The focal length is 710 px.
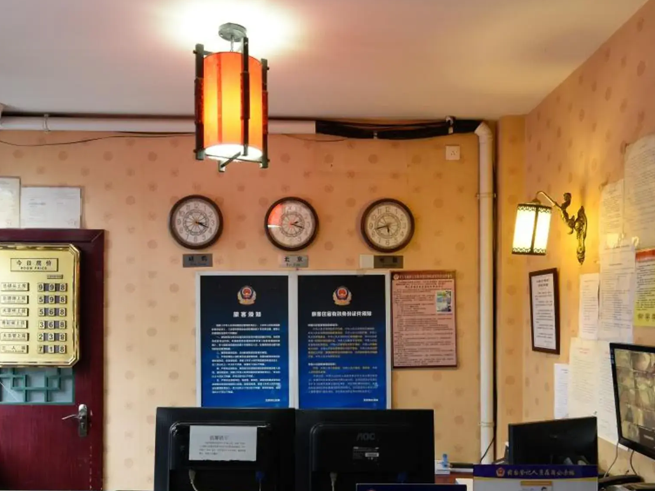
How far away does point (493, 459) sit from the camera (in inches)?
176

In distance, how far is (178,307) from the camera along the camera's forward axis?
4.65 metres

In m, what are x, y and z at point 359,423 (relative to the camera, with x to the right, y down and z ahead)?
(0.10, 0.59, 2.30)

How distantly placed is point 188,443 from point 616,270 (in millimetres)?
2033

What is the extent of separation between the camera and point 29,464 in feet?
14.7

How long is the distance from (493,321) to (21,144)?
10.8 feet

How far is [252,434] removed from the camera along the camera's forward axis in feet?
7.61

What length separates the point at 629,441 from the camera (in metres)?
2.90

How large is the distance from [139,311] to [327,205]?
1.43 m

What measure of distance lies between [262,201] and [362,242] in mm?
718

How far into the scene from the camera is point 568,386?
12.0ft

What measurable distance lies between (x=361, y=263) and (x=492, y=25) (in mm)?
1836

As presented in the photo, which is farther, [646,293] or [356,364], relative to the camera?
[356,364]

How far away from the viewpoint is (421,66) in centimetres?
383

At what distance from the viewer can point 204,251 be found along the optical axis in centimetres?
470

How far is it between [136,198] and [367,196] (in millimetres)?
1526

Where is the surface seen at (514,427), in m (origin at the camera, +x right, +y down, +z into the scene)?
(0.64, 0.63, 2.39)

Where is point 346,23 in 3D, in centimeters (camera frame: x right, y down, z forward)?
(8, -98, 330)

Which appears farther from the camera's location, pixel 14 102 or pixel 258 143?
pixel 14 102

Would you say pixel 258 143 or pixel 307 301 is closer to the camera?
pixel 258 143

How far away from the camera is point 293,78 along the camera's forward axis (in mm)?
4033
